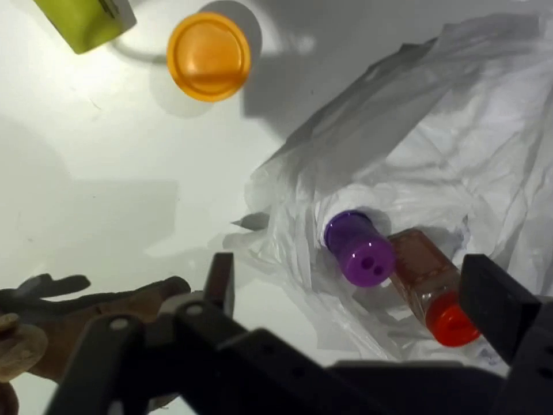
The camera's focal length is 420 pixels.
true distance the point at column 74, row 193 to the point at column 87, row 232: 0.036 m
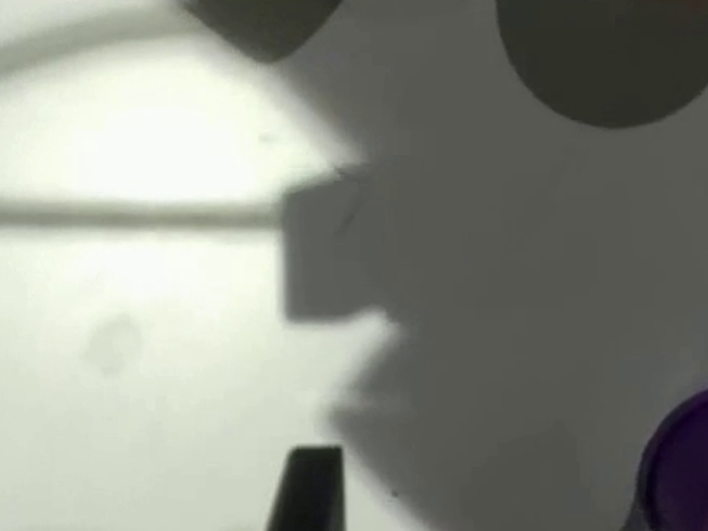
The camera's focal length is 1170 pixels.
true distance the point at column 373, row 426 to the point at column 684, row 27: 0.107 m
